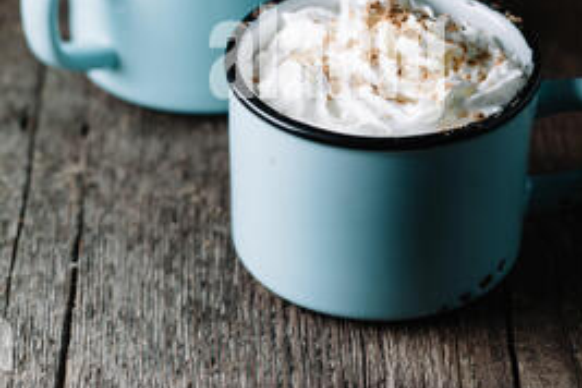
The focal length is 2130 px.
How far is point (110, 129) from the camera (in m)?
0.693
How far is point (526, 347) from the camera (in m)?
0.611
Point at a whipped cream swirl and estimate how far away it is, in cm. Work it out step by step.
Pixel: (384, 64)
Edge pixels: (256, 57), (528, 75)
Apparent size = √((528 - 256)² + (75 - 57)²) = 273 px
Actual size ≈ 7.7 cm
Distance from the camera = focal length × actual size / apparent size = 2130 × 7.7 / 273 = 60.1 cm
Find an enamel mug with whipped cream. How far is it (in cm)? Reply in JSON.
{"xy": [393, 147], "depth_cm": 57.3}
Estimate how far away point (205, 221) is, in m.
0.656
